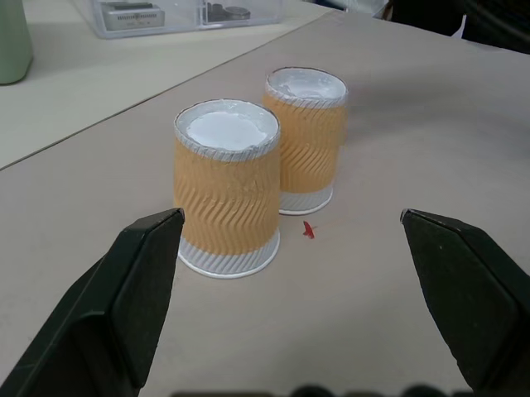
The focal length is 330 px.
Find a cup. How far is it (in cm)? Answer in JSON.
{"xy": [306, 98], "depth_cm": 19.8}
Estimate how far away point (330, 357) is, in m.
0.18
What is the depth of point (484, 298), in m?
0.07
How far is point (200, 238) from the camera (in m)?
0.19
